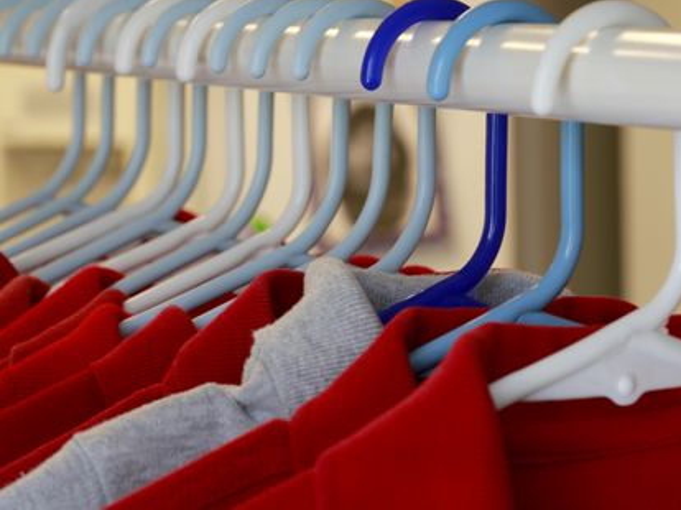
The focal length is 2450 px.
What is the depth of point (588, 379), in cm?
80.2
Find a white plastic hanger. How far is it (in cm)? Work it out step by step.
Location: (642, 329)
Edge pixels: (573, 13), (668, 385)
Span in the image = √((668 − 573)² + (385 − 13)²) = 384 px
True span ≈ 12.5 cm
Distance from the camera = focal length × true span ÷ span in the image = 2450 × 12.5 ÷ 384 = 79.8 cm
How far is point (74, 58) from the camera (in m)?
1.11
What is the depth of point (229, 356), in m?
0.88
